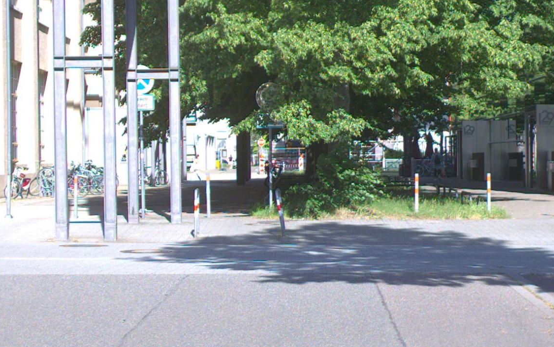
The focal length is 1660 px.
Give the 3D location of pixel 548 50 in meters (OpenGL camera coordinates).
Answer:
(5.93, 2.66, -36.13)

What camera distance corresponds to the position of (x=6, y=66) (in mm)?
53986

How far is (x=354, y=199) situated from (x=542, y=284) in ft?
59.8

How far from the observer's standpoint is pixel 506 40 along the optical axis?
35.6 meters

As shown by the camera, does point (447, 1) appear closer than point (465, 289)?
No

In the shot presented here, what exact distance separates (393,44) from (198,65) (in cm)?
648

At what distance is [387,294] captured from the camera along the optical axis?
16.0 m

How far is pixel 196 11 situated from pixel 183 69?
1.51 m

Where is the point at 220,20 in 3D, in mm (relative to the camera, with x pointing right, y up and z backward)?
(-1230, 3327, -36492)

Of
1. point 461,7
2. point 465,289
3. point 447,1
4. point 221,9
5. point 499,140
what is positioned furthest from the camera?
point 499,140

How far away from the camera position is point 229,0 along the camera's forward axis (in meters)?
33.6

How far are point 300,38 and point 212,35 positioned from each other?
8.37ft

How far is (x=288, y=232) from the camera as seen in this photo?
2986cm

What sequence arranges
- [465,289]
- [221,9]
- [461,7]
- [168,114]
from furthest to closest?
[168,114] → [221,9] → [461,7] → [465,289]

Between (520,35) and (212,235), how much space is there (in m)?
10.3

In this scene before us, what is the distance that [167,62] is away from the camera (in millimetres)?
36970

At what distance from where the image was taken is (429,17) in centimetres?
3213

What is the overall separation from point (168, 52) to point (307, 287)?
69.3 feet

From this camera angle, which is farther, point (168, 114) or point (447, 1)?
point (168, 114)

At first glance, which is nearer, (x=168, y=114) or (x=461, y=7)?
(x=461, y=7)

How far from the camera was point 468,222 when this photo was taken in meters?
32.8

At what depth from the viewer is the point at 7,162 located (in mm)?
52933

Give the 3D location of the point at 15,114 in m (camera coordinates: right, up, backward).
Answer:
(-8.50, 1.90, -54.10)
